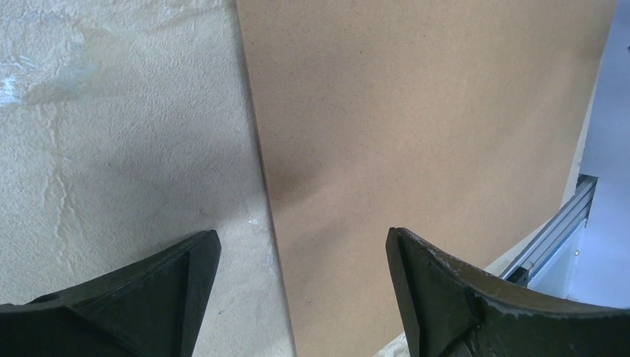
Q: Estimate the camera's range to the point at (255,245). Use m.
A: About 0.167 metres from the camera.
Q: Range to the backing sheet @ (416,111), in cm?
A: That's 20.6 centimetres.
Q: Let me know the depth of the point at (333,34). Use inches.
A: About 6.1 inches from the camera.
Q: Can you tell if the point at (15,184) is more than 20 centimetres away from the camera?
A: Nope
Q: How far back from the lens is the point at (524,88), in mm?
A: Depth: 278 millimetres.
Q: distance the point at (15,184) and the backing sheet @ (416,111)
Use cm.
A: I'd say 19.7 centimetres.
